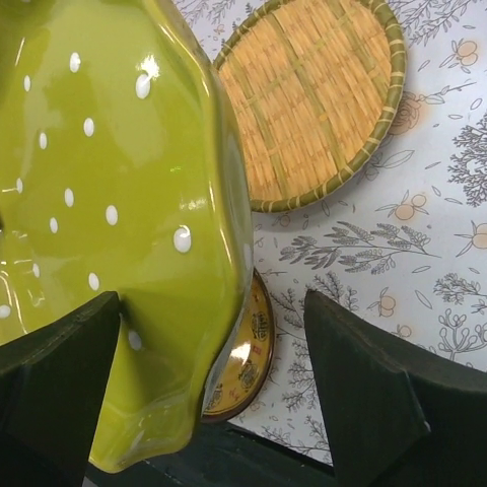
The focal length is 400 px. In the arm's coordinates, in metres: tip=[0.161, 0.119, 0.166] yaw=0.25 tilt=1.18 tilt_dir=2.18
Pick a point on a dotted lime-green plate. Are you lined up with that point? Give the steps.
Dotted lime-green plate: at (98, 144)
Where the gripper would land if lowered vertically: (211, 299)
Error right in the image ≈ -0.023 m
Error up in the image ≈ 0.056 m
Image right, in the arm's axes = (cos(yaw), sin(yaw)) = (cos(0.25), sin(0.25)) = (0.969, 0.247)
Image up, in the arm's axes = (-sin(yaw), cos(yaw)) = (-0.247, 0.969)
Move = error right · image right + error up · image up = -0.023 · (0.969, 0.247) + 0.056 · (-0.247, 0.969) = (-0.036, 0.049) m
New position = tip + move = (0.161, 0.119) + (-0.036, 0.049) = (0.125, 0.168) m
Length of the move = √((-0.036)² + 0.049²) = 0.061 m
Lined up (within 0.02 m)? 0.061 ≥ 0.02, so no
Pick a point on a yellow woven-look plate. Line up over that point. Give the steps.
Yellow woven-look plate: at (310, 68)
Where the gripper would land if lowered vertically: (211, 299)
Error right in the image ≈ -0.026 m, ignoring height (the point only appears right of the landing spot because of the viewpoint)
Error up in the image ≈ 0.182 m
Image right, in the arm's axes = (cos(yaw), sin(yaw)) = (cos(0.25), sin(0.25)) = (0.969, 0.247)
Image up, in the arm's axes = (-sin(yaw), cos(yaw)) = (-0.247, 0.969)
Move = error right · image right + error up · image up = -0.026 · (0.969, 0.247) + 0.182 · (-0.247, 0.969) = (-0.070, 0.170) m
New position = tip + move = (0.161, 0.119) + (-0.070, 0.170) = (0.091, 0.289) m
Length of the move = √((-0.070)² + 0.170²) = 0.184 m
Already lined up (within 0.02 m)? 0.184 ≥ 0.02, so no
